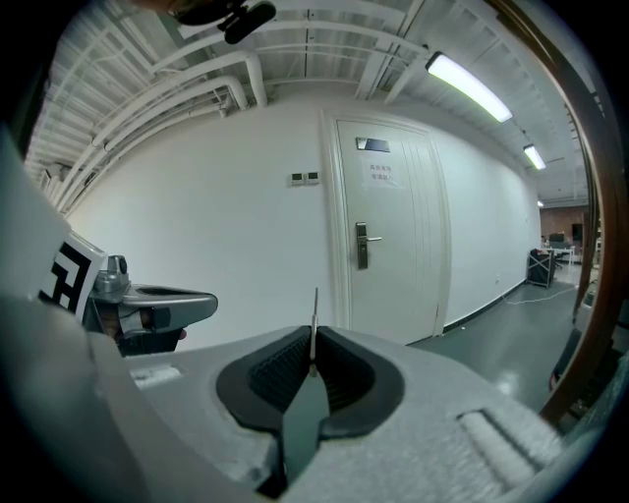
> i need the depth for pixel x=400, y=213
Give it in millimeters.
Its depth is about 1015mm.
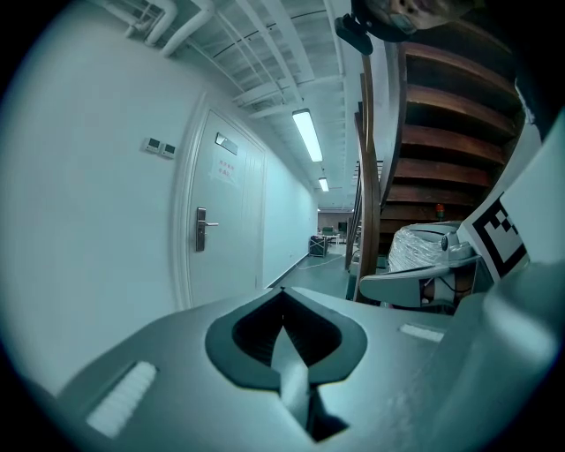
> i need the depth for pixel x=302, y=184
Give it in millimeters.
Its depth is about 3257mm.
